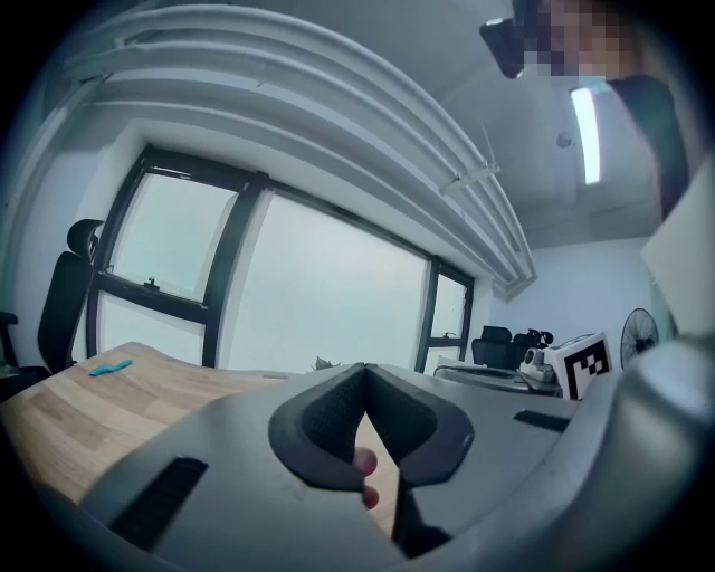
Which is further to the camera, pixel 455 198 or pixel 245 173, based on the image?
pixel 455 198

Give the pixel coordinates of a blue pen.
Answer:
(111, 365)

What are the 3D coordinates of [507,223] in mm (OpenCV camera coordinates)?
(1283, -519, 1136)

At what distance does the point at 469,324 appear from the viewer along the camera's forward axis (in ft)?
6.391

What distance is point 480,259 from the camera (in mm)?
1688

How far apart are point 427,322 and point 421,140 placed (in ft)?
4.753

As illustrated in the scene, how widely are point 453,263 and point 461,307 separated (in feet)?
2.141

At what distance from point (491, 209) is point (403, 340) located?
1.348 m

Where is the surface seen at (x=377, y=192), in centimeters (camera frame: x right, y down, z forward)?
(11.2, -57.5, 98.3)

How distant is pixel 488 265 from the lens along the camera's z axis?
5.926ft

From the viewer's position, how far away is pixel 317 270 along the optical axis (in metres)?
1.127

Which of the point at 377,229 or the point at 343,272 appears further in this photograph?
the point at 377,229

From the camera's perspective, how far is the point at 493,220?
1.169 meters

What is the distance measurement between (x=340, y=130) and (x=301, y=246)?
2.469 ft

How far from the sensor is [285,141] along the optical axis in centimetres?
70.3

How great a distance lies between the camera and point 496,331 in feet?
4.636

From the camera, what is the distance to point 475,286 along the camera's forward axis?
2008 mm

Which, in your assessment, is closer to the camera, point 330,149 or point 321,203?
point 330,149
